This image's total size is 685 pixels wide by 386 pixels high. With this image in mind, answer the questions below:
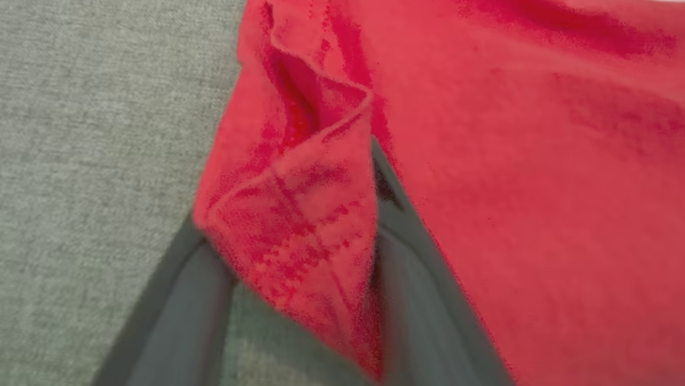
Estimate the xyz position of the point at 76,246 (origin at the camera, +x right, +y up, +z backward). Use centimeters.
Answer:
(-5.8, -1.2, -9.8)

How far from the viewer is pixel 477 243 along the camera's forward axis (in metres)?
0.115

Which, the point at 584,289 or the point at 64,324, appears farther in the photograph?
the point at 584,289

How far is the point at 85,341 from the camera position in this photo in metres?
0.092

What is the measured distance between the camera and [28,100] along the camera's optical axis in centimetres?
10.9

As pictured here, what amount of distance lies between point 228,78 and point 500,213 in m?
0.078

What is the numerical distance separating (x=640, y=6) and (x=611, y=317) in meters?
0.102

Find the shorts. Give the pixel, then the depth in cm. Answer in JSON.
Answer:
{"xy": [585, 153], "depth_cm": 13.2}

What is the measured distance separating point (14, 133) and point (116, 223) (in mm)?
36

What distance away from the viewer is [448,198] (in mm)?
118

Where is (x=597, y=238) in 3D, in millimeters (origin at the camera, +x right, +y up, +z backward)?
(61, -11, -122)

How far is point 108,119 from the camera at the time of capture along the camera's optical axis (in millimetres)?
111

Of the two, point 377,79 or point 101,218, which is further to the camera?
point 377,79

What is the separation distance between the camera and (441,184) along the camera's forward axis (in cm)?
11.9

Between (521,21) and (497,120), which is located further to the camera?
(521,21)

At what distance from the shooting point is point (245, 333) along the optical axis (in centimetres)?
10.0

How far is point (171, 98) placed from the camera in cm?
11.7

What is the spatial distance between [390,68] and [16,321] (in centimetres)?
10.8
